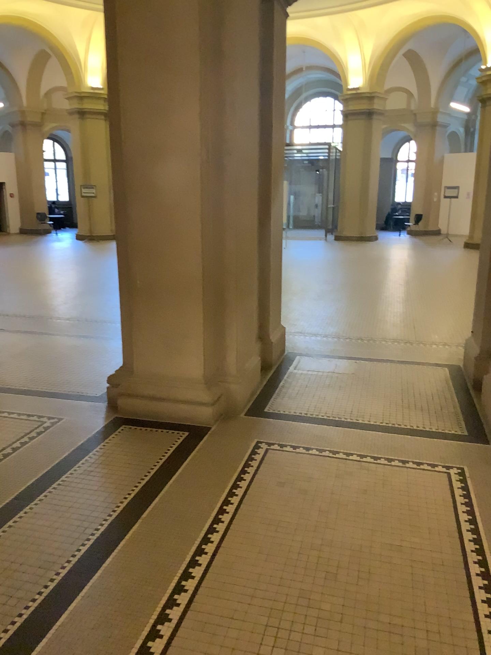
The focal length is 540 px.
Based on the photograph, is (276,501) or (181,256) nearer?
(276,501)

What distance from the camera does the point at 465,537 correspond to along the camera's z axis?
8.07 ft

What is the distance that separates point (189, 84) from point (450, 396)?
2.92 metres

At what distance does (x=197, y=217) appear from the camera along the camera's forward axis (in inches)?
140

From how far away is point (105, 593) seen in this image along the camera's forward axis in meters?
2.12

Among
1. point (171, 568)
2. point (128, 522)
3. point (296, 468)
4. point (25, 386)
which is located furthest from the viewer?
point (25, 386)

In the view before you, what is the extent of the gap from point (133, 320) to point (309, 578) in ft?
7.06

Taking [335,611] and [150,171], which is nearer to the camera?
[335,611]

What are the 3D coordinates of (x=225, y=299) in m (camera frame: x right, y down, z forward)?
(-0.14, -0.15, 3.90)

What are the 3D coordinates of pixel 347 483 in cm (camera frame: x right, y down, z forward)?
(56, 88, 294)

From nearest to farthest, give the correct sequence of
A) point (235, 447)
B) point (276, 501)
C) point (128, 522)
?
point (128, 522)
point (276, 501)
point (235, 447)

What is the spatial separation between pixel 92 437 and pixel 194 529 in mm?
1227

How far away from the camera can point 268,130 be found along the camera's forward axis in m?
3.83

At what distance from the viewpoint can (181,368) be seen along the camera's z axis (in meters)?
3.77

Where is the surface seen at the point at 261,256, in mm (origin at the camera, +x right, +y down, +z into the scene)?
(122, -480, 4047)

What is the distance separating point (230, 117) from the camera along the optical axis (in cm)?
369

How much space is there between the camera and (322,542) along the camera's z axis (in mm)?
2434

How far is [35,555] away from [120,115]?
2.59 meters

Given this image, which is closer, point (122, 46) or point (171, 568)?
point (171, 568)

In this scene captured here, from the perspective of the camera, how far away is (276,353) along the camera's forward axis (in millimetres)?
4605

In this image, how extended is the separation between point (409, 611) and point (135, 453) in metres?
1.81

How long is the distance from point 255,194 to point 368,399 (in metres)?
1.76

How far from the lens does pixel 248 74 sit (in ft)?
12.1
